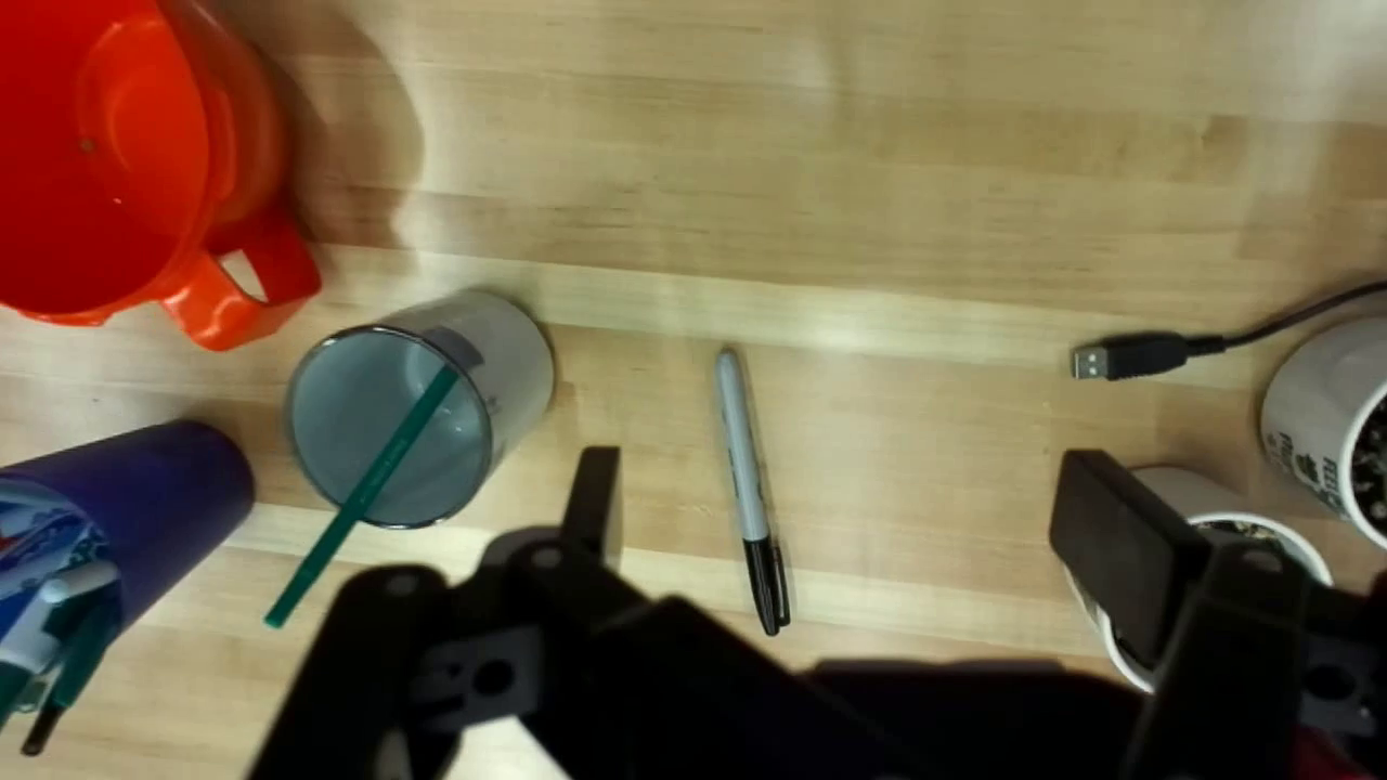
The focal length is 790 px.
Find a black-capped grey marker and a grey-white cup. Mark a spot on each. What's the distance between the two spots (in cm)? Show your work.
Black-capped grey marker: pixel (748, 488), depth ≈ 35.8 cm
Grey-white cup: pixel (521, 364), depth ≈ 31.4 cm
Offset across the image ≈ 10.7 cm
Depth offset = 35.8 - 31.4 = 4.4 cm
Total distance = √(offset across the image² + depth offset²) = √(10.7² + 4.4²) = 11.6 cm
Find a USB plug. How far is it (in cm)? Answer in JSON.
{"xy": [1150, 354], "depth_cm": 32.5}
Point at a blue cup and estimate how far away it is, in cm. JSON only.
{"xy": [179, 494], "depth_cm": 34.0}
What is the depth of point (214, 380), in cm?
38.2
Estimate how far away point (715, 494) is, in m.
0.37
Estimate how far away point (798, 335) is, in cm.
34.7
